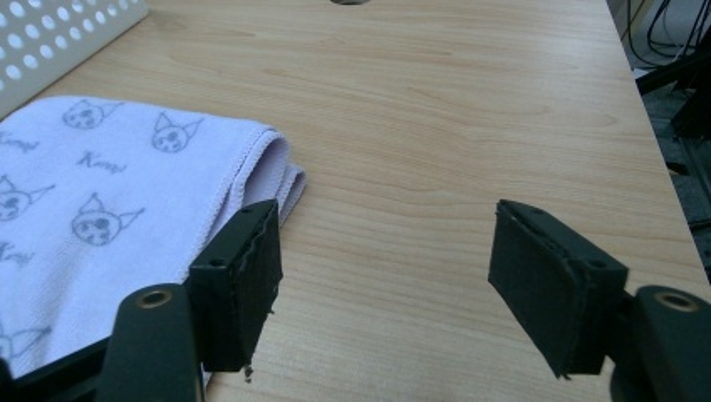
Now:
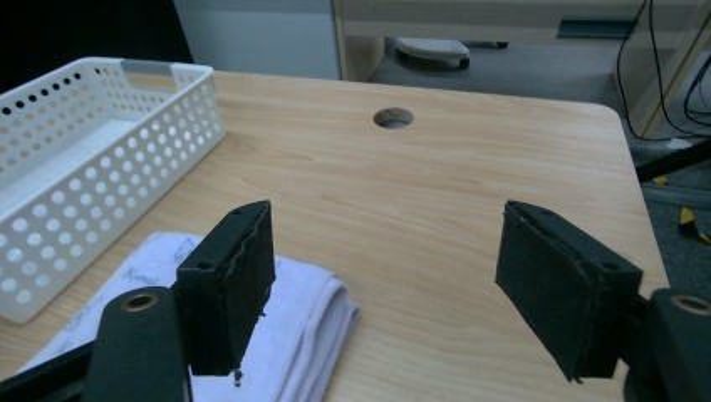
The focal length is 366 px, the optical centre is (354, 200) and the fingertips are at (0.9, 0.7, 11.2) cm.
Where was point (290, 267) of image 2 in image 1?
[215, 123]
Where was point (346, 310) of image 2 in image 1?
[286, 173]
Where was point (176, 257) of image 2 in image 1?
[66, 117]
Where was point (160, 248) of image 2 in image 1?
[45, 111]
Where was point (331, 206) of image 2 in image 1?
[275, 80]
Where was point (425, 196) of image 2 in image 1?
[386, 67]
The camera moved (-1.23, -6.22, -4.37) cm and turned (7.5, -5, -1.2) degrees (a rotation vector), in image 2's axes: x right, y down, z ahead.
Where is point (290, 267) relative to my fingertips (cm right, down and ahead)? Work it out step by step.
In image 1: (215, 123)
Lens distortion: small
With the camera's turn undone = (215, 123) rotated by (-7.5, 5, 1.2) degrees = (254, 171)
Disparity in y = 171 - 267 = -96 px
Pixels from centre = 171 - 200 = -29 px
Depth = (focal length * move down - pixels from centre * move ahead) / disparity = (366 * (-6.22) - (-29) * (-4.37)) / (-96) = (-2276.52 - 126.73) / (-96) = -2403.25 / (-96) = 25.0 cm
Right of the camera = (x - centre x) * depth / focal length = (290 - 354) * 25.0 / 366 = -4.4 cm
Down from the camera = (y - centre y) * depth / focal length = (267 - 200) * 25.0 / 366 = 4.6 cm
Offset = (right, down, depth) - fingertips = (-4.4, 4.6, 25.0) - (0.9, 0.7, 11.2) = (-5.3, 3.9, 13.8) cm
Between the fingers? no
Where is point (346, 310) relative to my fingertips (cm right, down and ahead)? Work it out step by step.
In image 1: (286, 173)
Lens distortion: small
With the camera's turn undone = (286, 173) rotated by (-7.5, 5, 1.2) degrees = (319, 220)
Disparity in y = 220 - 310 = -90 px
Pixels from centre = 220 - 200 = 20 px
Depth = (focal length * move down - pixels from centre * move ahead) / disparity = (366 * (-6.22) - 20 * (-4.37)) / (-90) = (-2276.52 - (-87.4)) / (-90) = -2189.12 / (-90) = 24.3 cm
Right of the camera = (x - centre x) * depth / focal length = (346 - 354) * 24.3 / 366 = -0.5 cm
Down from the camera = (y - centre y) * depth / focal length = (310 - 200) * 24.3 / 366 = 7.3 cm
Offset = (right, down, depth) - fingertips = (-0.5, 7.3, 24.3) - (0.9, 0.7, 11.2) = (-1.4, 6.6, 13.1) cm
Between the fingers? no
